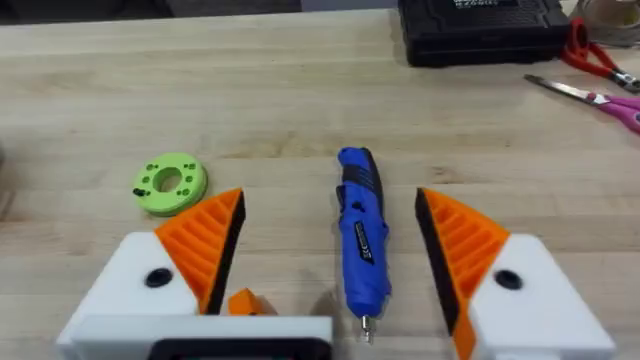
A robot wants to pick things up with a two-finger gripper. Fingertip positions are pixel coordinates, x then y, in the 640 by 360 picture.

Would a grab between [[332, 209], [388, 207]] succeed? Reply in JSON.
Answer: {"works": true}

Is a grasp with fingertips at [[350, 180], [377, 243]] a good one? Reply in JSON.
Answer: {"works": false, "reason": "too_narrow"}

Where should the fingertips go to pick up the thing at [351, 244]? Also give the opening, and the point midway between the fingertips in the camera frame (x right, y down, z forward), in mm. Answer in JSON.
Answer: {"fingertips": [[330, 238], [397, 233]], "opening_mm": 77, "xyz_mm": [46, 71, 424]}

